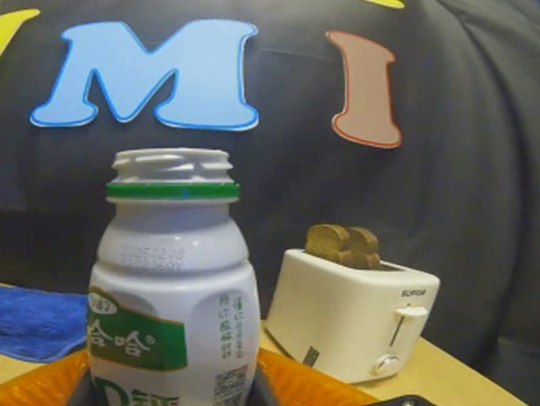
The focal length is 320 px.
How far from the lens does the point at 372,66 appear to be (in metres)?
0.531

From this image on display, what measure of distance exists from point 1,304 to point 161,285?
0.381 m

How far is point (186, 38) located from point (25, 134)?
325mm

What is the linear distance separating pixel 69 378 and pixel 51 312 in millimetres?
316

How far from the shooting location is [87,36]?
15.70 inches

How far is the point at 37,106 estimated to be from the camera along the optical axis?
1.260 ft

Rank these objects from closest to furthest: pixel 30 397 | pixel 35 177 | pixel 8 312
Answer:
pixel 30 397, pixel 8 312, pixel 35 177

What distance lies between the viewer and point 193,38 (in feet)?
1.459

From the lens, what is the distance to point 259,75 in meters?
0.473

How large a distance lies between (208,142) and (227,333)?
403mm

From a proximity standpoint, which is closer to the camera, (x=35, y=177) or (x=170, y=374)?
(x=170, y=374)

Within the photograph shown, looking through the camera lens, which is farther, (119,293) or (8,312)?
(8,312)

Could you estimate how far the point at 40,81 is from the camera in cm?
38.3

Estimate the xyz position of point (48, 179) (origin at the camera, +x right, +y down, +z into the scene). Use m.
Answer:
(-0.333, -0.054, 0.396)

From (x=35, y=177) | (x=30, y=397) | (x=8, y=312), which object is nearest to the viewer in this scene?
(x=30, y=397)

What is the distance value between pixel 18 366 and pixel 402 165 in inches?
26.63

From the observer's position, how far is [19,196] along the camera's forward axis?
383 mm

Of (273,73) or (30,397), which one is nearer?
(30,397)

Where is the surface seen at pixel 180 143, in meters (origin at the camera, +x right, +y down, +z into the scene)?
(-0.126, -0.101, 0.446)

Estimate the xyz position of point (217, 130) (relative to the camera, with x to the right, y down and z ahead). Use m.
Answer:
(-0.072, -0.124, 0.459)

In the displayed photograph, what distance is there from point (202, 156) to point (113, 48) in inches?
18.76

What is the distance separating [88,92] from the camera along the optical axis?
40.7 centimetres

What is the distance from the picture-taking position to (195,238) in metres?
0.088
